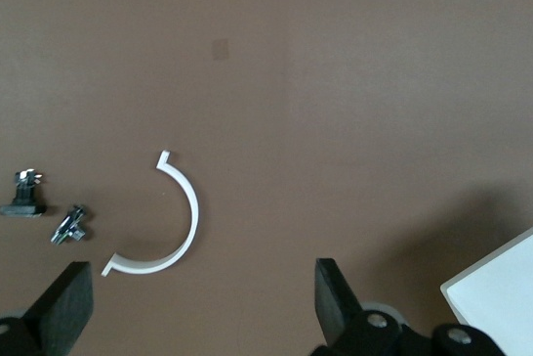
As far as I can tell, the small metal fitting at (68, 228) is 52.7 centimeters from the camera.
The horizontal offset in the image from the tool tip to the small metal fitting at (68, 228) is 21.5 centimeters to the left.
